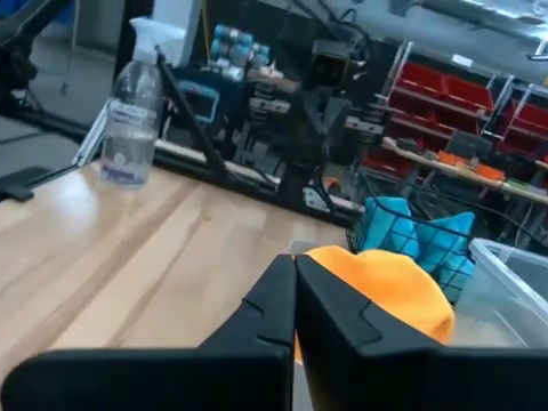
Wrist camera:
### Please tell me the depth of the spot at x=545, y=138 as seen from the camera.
3848 millimetres

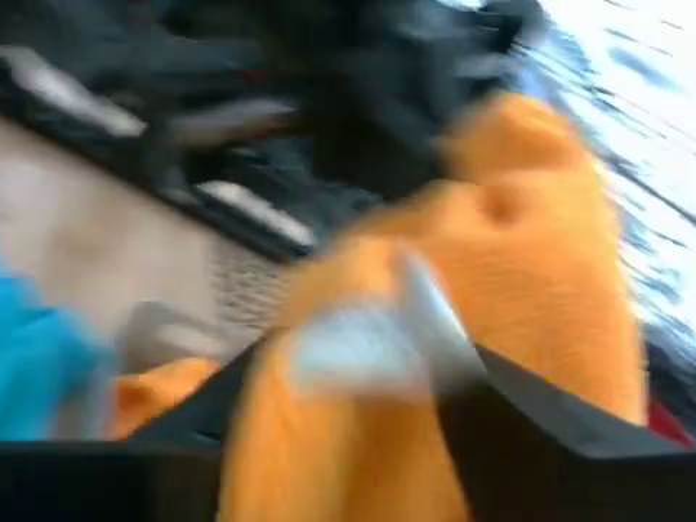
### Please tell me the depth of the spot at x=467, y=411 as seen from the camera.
87 millimetres

